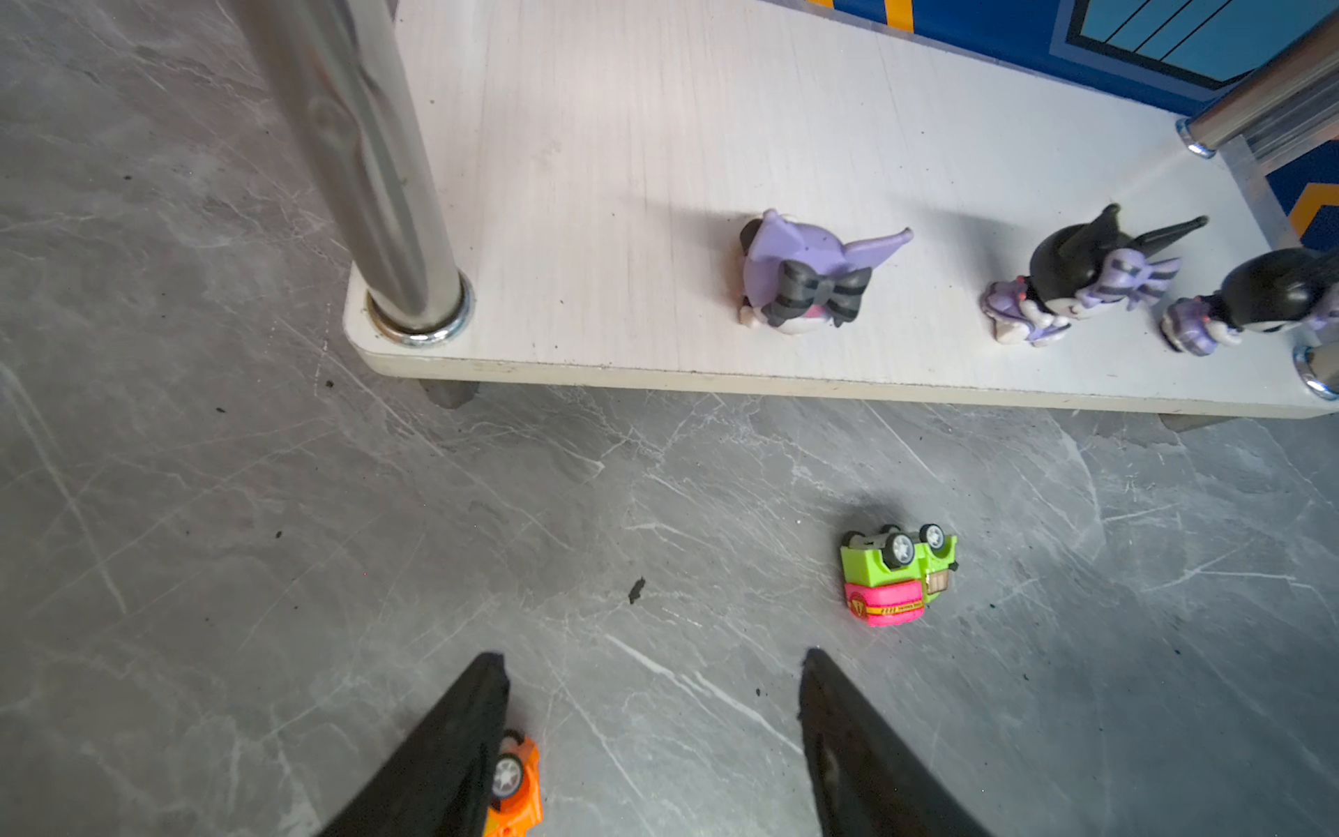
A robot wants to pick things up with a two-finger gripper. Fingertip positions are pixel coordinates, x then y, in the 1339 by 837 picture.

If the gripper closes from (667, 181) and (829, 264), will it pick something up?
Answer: No

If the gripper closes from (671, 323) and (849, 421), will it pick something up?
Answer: No

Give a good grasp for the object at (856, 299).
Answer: [[747, 208], [849, 405]]

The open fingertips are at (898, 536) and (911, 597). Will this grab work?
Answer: No

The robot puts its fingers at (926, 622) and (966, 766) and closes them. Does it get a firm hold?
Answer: No

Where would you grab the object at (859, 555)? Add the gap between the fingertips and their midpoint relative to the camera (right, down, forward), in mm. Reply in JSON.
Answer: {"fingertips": [[872, 506], [897, 647]], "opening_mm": 60, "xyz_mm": [110, 73, 223]}

